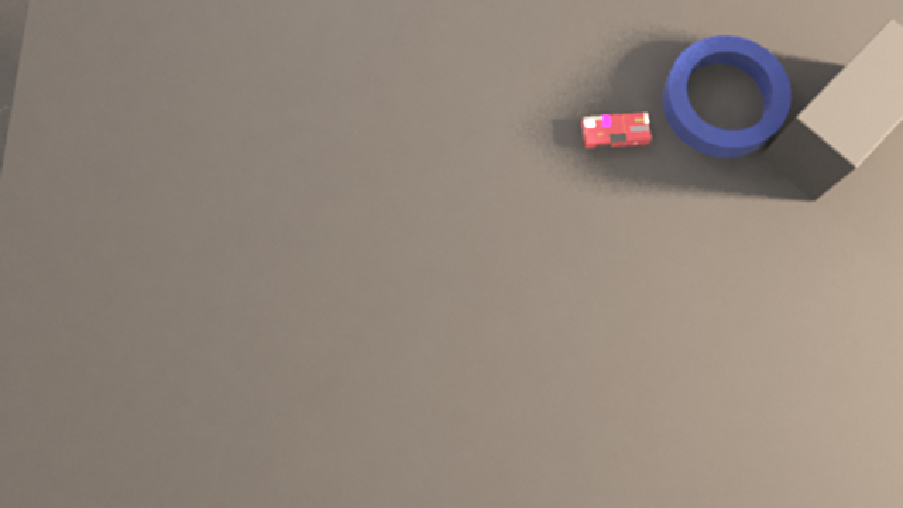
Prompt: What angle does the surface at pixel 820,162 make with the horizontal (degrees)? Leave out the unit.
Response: 90

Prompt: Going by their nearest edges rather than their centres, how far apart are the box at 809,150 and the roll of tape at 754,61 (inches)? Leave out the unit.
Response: 0.2

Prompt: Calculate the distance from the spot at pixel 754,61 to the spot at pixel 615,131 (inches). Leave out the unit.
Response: 5.5

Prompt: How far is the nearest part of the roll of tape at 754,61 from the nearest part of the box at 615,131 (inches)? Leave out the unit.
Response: 0.7

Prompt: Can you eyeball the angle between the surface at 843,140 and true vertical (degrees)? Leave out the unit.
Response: 90

